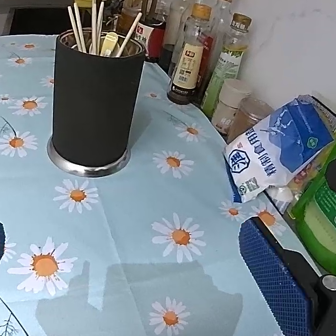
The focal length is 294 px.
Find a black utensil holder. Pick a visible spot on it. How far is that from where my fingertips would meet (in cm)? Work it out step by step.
Where the fingertips would meet: pixel (124, 216), depth ~ 13.1 cm
Black utensil holder: pixel (97, 102), depth ~ 32.5 cm
Forward = object depth - fingertip depth = 32.5 - 13.1 = 19.4 cm
Right of the fingertips ~ -3.0 cm
Down from the fingertips ~ -7.6 cm
Distance = sqrt(forward**2 + right**2 + down**2) = sqrt(19.4**2 + (-3.0)**2 + (-7.6)**2) = 21.1 cm
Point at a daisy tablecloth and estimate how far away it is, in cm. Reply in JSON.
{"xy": [104, 225], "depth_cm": 32.1}
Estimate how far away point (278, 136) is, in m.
0.381
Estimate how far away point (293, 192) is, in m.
0.366
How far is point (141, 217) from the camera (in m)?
0.339
